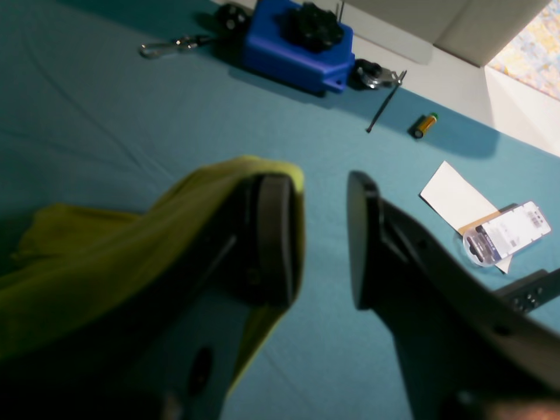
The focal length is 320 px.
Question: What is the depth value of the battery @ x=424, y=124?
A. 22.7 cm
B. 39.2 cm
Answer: B.

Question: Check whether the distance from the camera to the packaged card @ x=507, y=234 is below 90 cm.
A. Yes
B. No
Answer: A.

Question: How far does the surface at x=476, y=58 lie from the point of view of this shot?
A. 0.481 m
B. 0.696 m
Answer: A.

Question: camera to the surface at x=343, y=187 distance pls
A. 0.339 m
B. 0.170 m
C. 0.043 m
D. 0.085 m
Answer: A.

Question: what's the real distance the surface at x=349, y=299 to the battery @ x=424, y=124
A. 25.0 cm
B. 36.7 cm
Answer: A.

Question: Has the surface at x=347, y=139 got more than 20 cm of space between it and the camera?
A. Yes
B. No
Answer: A.

